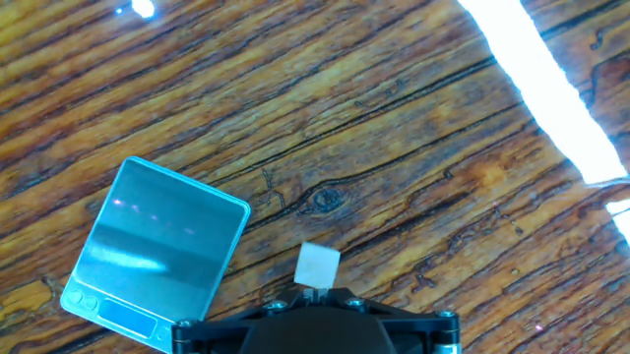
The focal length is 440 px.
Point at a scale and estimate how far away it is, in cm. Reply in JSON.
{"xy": [156, 254], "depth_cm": 32.3}
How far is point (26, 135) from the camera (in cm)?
34.3
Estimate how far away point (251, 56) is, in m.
0.343
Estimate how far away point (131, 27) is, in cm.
34.5
